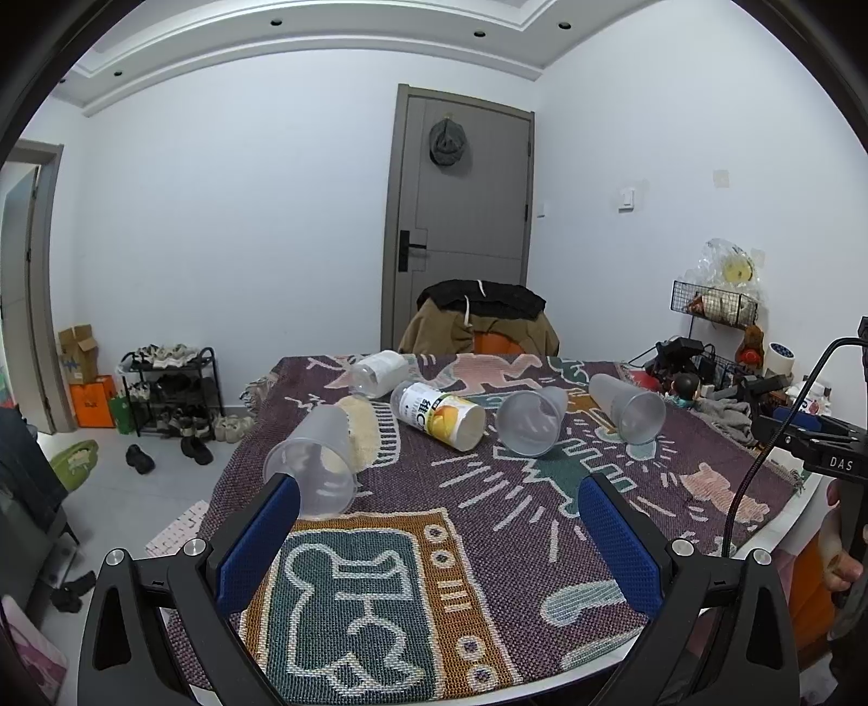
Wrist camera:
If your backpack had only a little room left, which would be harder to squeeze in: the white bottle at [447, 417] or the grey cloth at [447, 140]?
The grey cloth
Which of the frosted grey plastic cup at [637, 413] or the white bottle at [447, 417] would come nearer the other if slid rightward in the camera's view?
The white bottle
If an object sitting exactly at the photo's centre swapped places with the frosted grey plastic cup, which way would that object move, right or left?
Right
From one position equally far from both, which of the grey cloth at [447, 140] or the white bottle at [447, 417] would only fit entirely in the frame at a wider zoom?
The grey cloth
